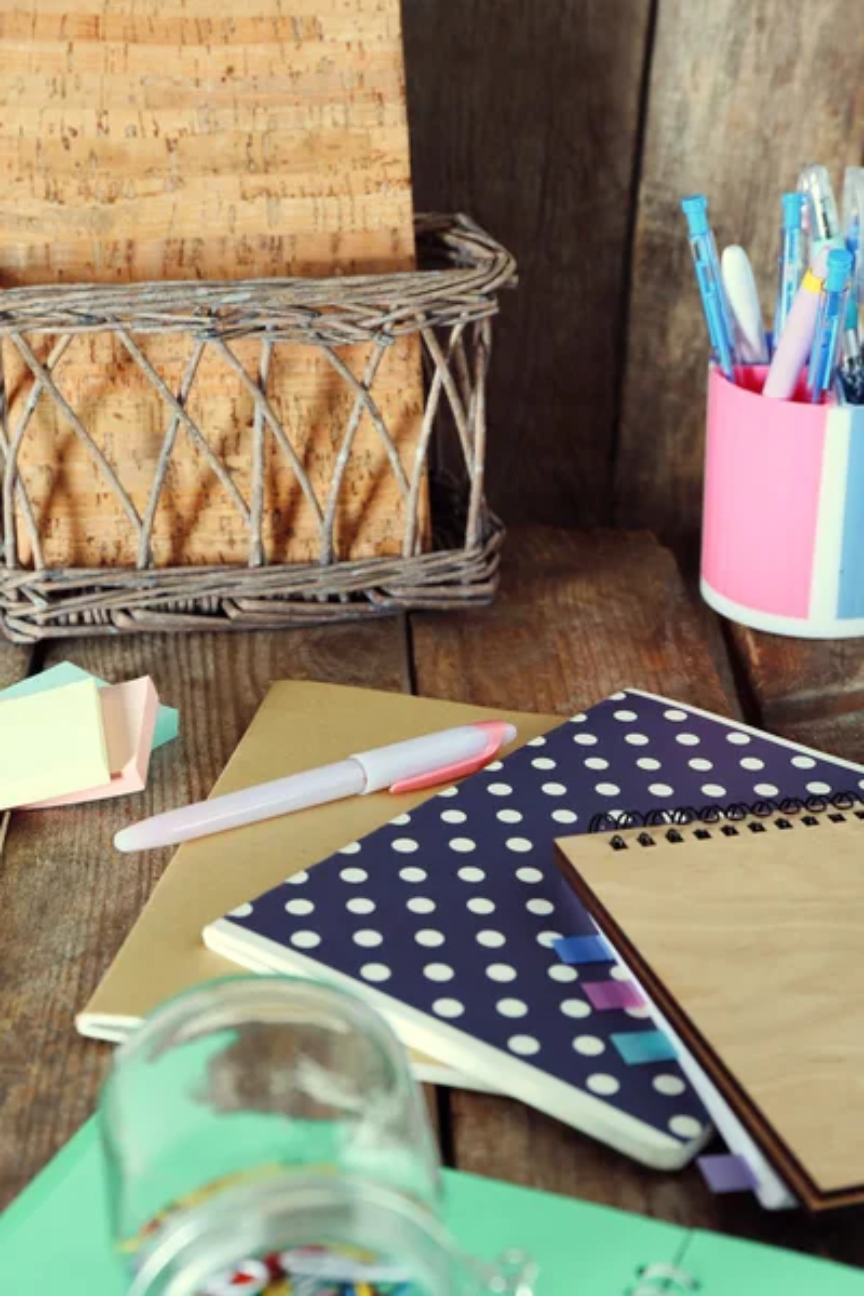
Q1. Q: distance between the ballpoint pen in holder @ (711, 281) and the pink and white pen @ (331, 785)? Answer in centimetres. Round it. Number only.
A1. 25

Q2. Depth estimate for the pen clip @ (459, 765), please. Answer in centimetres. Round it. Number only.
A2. 79

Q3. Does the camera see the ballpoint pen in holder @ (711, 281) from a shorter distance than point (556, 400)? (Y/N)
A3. Y

